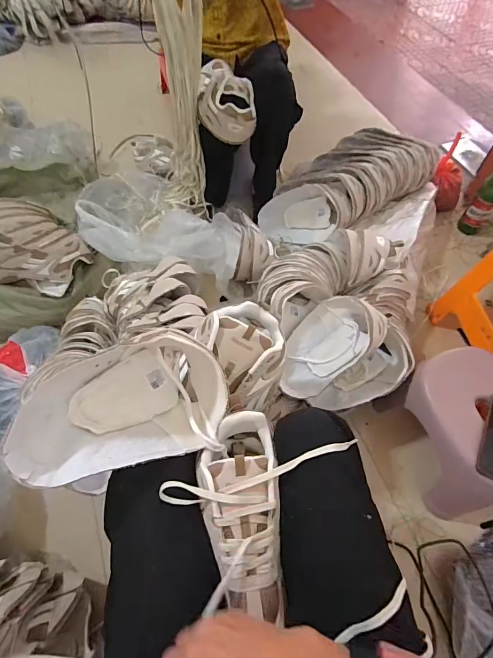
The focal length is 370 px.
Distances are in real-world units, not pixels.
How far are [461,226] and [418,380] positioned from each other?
2.343 ft

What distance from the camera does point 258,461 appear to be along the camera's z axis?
1.435ft

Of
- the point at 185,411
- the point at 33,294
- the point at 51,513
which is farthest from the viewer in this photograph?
the point at 33,294

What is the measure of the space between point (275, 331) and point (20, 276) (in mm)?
744

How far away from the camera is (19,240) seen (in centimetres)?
90.7

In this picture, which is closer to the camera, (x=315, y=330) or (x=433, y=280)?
(x=315, y=330)

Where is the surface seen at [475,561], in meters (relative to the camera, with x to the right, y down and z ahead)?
(0.420, 0.426, 0.684)

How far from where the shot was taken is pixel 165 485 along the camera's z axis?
1.338ft

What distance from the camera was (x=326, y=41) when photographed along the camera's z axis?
6.372 feet

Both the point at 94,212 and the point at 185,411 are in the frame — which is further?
the point at 94,212

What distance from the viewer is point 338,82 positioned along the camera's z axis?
1.635 metres

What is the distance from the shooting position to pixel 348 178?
99.2 cm

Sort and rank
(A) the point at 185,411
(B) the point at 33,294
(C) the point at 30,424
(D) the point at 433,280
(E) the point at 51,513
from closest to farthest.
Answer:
1. (C) the point at 30,424
2. (A) the point at 185,411
3. (E) the point at 51,513
4. (B) the point at 33,294
5. (D) the point at 433,280

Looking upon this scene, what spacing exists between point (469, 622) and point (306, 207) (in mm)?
991

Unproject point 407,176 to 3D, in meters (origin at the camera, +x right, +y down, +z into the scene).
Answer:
(0.455, -0.431, 1.051)

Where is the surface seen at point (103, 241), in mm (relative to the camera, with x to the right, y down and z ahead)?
(-356, -219, 932)

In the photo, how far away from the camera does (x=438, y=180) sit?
48.74 inches

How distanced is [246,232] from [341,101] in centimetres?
109.0

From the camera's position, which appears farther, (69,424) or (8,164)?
(8,164)

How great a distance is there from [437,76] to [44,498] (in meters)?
2.325

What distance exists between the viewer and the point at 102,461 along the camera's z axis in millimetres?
394

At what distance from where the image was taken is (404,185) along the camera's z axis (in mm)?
1069

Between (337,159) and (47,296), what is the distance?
2.902 feet
